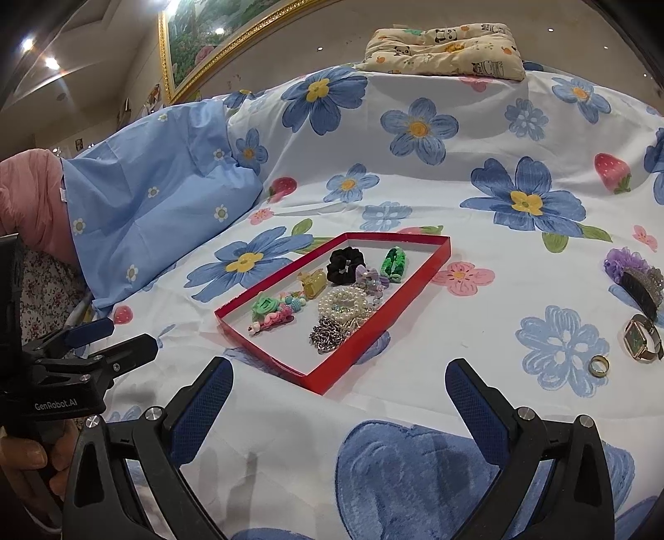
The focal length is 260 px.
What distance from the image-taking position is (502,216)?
384mm

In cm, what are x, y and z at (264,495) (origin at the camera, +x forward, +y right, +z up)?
(11.2, -4.5, -12.8)

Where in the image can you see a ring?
[600, 366]

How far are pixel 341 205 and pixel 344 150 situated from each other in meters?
0.169

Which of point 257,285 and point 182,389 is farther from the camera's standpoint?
point 257,285

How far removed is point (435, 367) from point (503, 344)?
71 millimetres

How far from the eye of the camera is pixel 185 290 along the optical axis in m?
0.453

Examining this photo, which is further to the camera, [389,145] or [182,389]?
[389,145]

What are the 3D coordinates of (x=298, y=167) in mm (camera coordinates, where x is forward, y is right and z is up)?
(694, -115, 348)

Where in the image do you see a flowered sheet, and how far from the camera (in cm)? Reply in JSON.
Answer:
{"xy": [477, 200], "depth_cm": 45.5}

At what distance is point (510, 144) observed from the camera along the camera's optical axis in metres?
0.414

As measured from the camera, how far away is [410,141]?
511 millimetres

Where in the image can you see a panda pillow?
[448, 50]

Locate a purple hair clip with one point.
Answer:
[635, 276]

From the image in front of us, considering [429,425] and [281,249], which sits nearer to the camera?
[429,425]

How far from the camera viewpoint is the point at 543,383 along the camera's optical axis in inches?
5.65

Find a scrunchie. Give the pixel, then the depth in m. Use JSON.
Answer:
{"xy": [345, 265], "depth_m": 0.394}

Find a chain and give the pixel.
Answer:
(328, 337)

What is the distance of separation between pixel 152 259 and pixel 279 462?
634 mm

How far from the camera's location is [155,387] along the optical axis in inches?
6.92

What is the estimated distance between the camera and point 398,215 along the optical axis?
1.646 feet

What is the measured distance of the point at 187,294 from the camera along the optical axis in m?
0.432

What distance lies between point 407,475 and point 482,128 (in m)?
0.638
